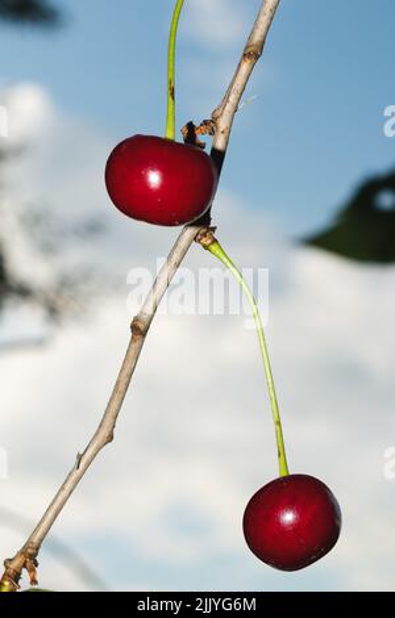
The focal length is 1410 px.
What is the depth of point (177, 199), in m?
0.260
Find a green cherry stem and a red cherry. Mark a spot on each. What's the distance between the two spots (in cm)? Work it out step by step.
Green cherry stem: pixel (262, 343), depth ~ 27.0 cm
Red cherry: pixel (159, 180), depth ~ 26.2 cm
Gap across the image ~ 3.6 cm
Depth gap = 27.0 - 26.2 = 0.8 cm
Distance = sqrt(gap across the image**2 + depth gap**2) = sqrt(3.6**2 + 0.8**2) = 3.7 cm
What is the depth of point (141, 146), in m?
0.267
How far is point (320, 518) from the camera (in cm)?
28.0
